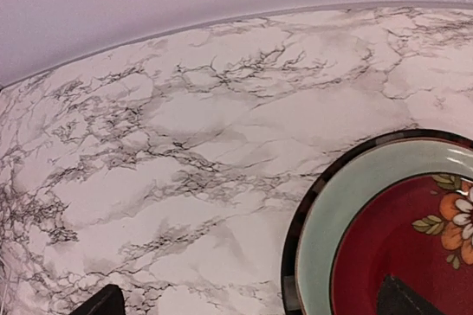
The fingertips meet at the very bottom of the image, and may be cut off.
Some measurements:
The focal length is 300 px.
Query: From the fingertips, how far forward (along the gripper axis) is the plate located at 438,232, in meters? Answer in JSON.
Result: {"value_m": 0.079}
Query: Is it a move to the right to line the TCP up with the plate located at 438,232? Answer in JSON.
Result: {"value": true}
